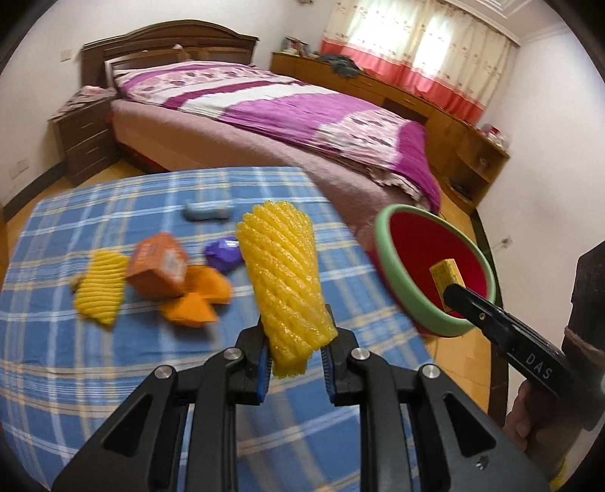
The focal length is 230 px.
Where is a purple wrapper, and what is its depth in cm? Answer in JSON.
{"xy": [225, 254], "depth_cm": 23.4}
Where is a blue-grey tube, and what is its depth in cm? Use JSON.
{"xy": [208, 210], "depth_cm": 28.6}
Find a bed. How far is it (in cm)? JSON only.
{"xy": [284, 114], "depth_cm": 79.2}
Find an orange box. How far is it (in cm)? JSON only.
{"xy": [159, 265], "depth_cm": 16.8}
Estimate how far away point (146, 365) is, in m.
0.15
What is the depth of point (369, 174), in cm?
69.2
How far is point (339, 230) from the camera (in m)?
0.34
